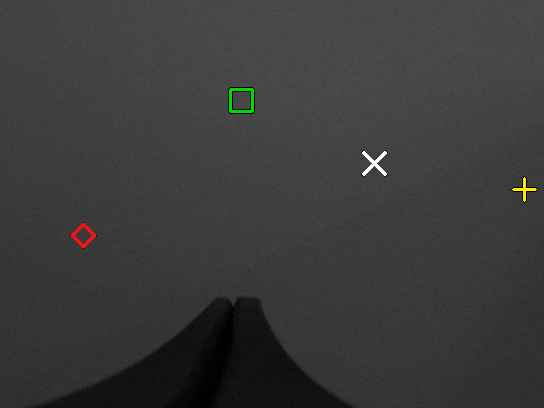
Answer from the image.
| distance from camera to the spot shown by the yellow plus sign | 46.8 centimeters |
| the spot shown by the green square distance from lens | 42.8 centimeters |
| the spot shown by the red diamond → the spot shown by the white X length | 32.8 centimeters |
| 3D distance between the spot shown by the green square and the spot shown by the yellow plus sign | 35.2 centimeters |
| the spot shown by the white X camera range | 45.1 centimeters |
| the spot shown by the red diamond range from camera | 42.9 centimeters |
